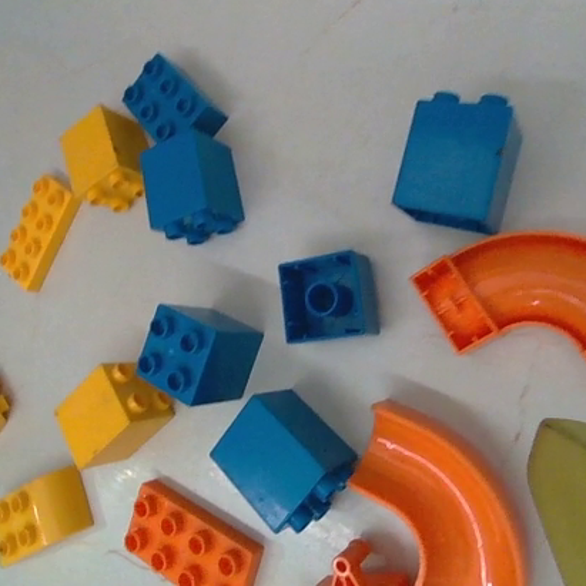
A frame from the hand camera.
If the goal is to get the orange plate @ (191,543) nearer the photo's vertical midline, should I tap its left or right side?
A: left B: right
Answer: A
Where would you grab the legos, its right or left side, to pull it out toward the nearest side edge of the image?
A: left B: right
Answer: A
